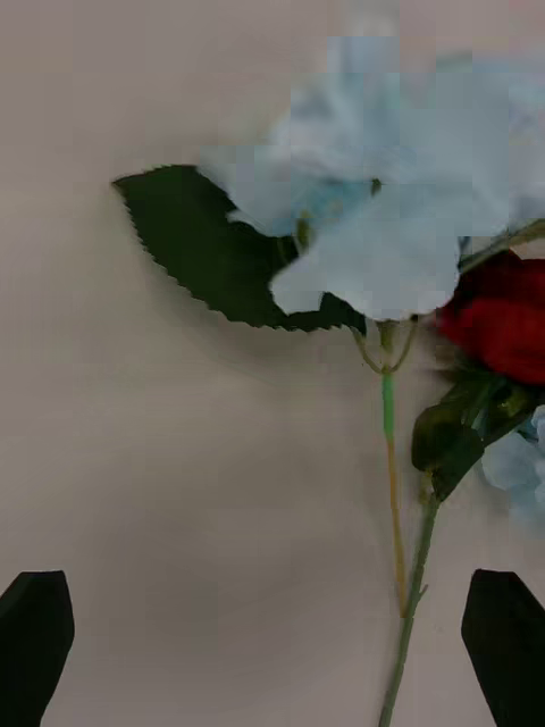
Q: Work out how much farther the surface at column 303, row 581 lies from the camera than the red flower at column 500, row 318 does.
A: Approximately 1.3 inches.
Q: Let me know the depth of the surface at column 134, row 506.
A: Approximately 7.8 inches.
Q: Tell me if the surface at column 248, row 235 is nearer to the camera than 20 inches. Return a boolean.
A: True
Q: Along the viewing direction, how far away is the surface at column 181, row 78?
A: Approximately 7.2 inches.
Q: What's the depth of the surface at column 305, row 694 in this frame?
A: Approximately 9.9 inches.
Q: Which is the closer of the two, the surface at column 74, row 535 or the surface at column 308, row 546?
A: The surface at column 74, row 535.
Q: how far away is the surface at column 134, row 506 from the red flower at column 500, row 318
A: Approximately 7.4 inches.
